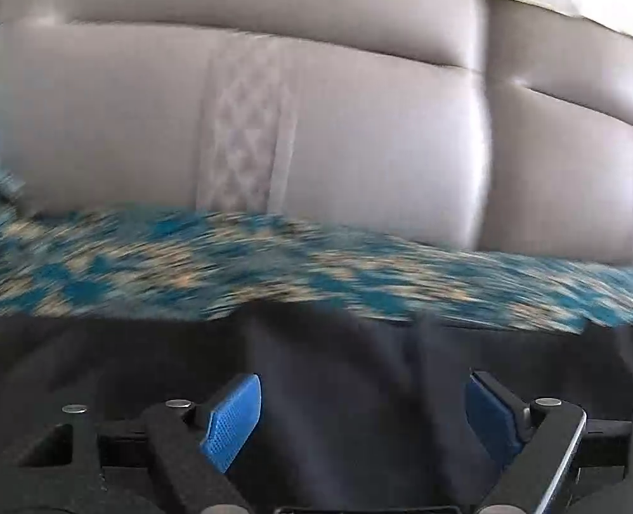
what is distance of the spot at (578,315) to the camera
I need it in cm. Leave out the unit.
39.5
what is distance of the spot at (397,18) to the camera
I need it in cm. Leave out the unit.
57.3
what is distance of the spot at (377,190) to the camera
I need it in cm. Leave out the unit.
56.8
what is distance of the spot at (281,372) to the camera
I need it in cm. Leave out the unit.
24.2
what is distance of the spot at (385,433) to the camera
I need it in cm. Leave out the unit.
22.2
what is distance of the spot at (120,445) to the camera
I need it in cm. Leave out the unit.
8.1
